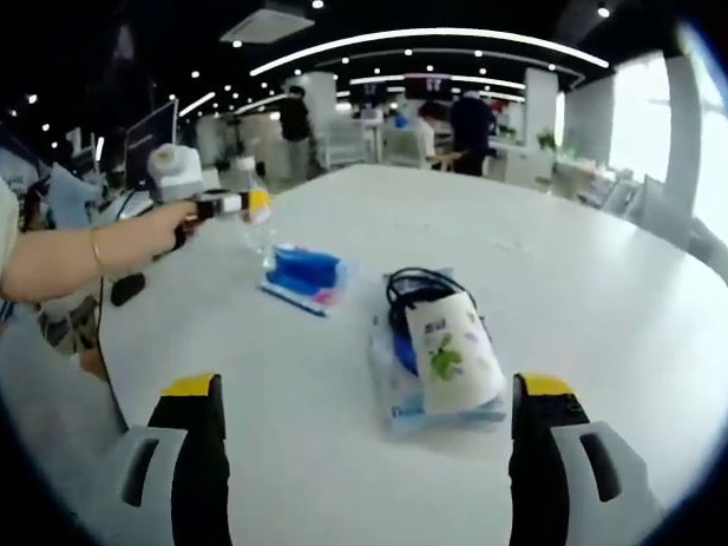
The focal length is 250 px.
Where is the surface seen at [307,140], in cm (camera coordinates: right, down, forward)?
(-79.9, -185.1, 310.5)

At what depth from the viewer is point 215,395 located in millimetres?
78

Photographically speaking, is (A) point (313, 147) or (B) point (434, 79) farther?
(A) point (313, 147)

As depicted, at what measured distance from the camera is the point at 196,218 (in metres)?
0.28

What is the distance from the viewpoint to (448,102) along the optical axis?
2381mm

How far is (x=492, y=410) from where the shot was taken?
16.4cm

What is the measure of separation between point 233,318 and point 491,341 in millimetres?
323

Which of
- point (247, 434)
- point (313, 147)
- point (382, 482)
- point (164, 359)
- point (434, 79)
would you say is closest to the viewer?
point (382, 482)

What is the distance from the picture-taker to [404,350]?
0.24 m

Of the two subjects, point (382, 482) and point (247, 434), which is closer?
point (382, 482)

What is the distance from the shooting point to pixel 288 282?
349mm

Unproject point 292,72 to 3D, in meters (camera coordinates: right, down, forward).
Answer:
(-1.485, -4.083, 3.734)

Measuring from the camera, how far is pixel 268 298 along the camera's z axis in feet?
1.09

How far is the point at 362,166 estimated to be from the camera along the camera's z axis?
105.5cm

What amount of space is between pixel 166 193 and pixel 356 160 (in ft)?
9.32

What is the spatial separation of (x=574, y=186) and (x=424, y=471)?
352.7 centimetres

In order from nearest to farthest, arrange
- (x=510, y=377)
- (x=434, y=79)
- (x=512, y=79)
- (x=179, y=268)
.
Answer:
(x=510, y=377) < (x=179, y=268) < (x=434, y=79) < (x=512, y=79)

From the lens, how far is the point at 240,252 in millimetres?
447

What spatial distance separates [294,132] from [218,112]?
243.2cm

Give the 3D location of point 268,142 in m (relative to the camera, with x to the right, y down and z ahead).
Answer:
(-1.868, -2.541, 4.144)

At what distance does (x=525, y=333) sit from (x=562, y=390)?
0.715 feet

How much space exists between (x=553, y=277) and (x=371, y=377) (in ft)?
1.13

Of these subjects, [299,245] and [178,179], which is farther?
[299,245]
